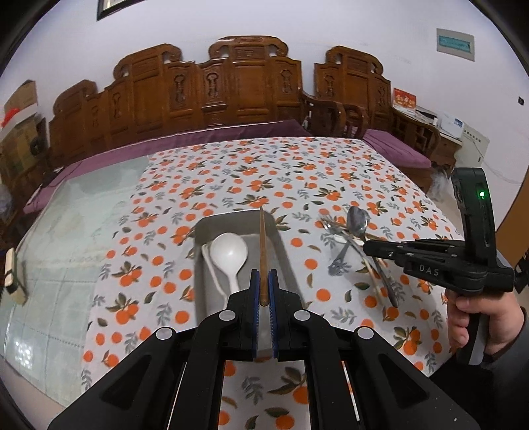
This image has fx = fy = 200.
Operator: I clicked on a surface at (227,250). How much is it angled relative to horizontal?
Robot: 23°
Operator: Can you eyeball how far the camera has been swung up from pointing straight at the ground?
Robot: 49°
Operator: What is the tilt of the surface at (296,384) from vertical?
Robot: 90°
